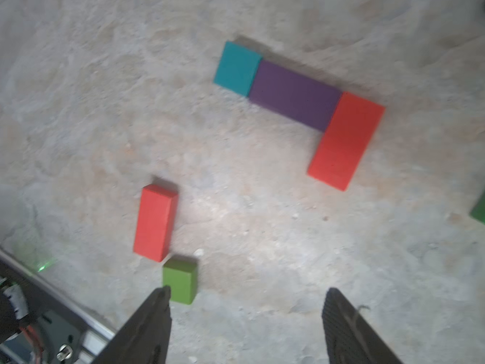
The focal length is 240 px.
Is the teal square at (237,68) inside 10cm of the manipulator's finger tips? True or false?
False.

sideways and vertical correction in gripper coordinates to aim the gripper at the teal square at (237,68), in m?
0.008m to the left / 0.061m up.

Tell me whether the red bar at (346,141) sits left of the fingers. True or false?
False.

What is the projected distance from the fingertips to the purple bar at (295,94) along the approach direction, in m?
0.112m.

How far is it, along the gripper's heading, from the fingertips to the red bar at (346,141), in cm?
9.4cm.

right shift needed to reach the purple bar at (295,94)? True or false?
True.

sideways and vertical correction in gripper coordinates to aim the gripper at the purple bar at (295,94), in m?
0.034m to the right / 0.047m up.

